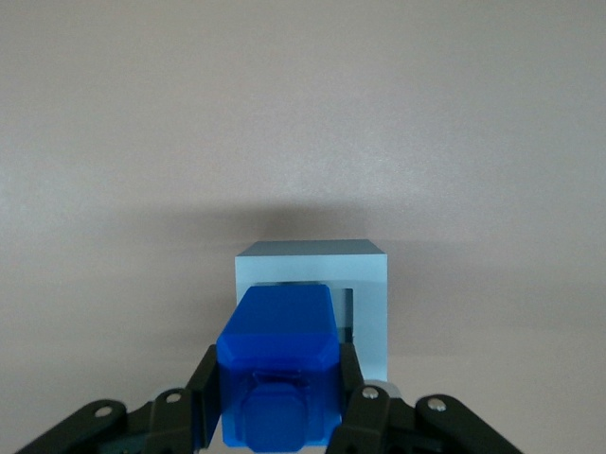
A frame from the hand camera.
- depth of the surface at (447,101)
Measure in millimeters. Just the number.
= 284
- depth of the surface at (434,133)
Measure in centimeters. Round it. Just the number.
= 29
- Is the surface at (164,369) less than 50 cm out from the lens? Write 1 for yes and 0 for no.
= 1
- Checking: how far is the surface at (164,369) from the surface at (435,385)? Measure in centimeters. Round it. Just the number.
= 23
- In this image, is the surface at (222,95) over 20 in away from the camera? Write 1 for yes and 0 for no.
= 0
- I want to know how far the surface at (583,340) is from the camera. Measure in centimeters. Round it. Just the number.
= 30
